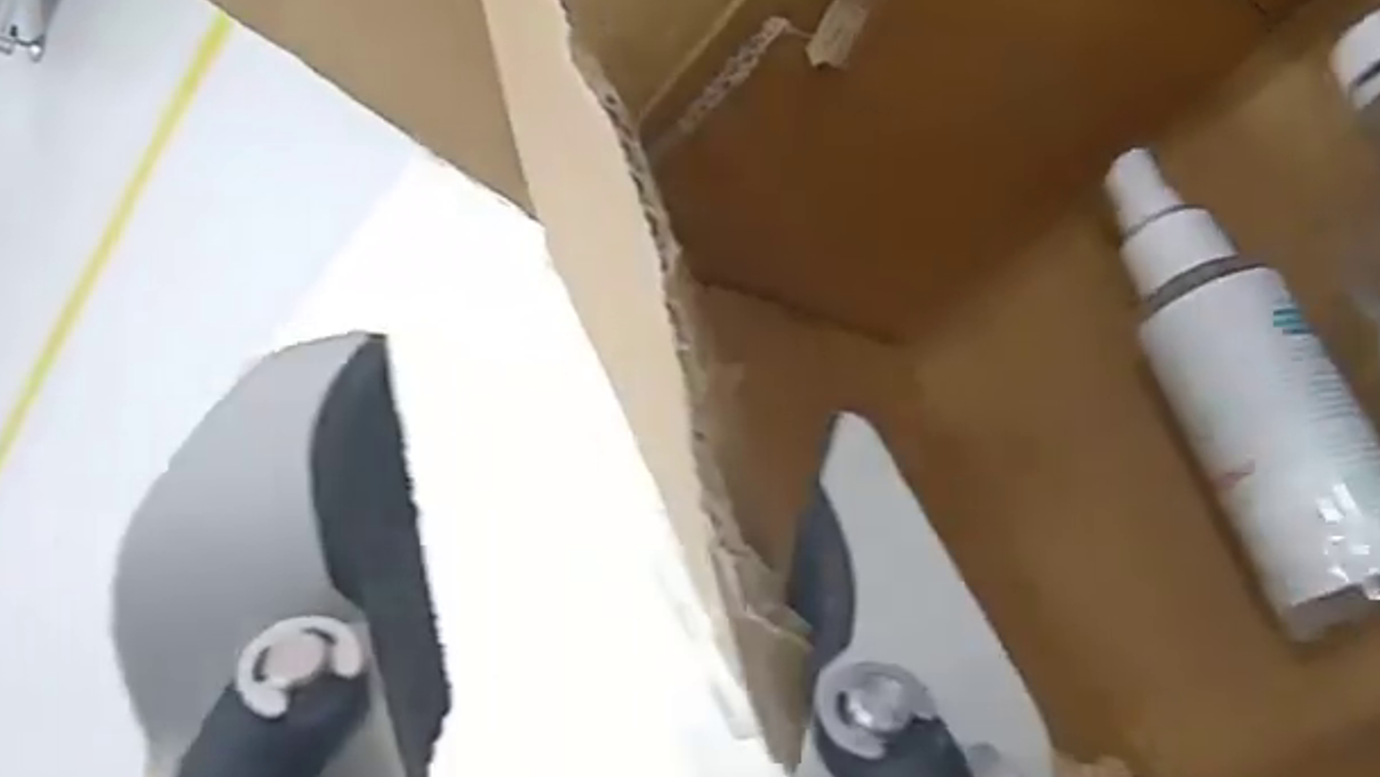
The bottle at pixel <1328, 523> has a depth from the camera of 25.3 cm.
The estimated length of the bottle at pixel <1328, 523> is 13.8 cm.
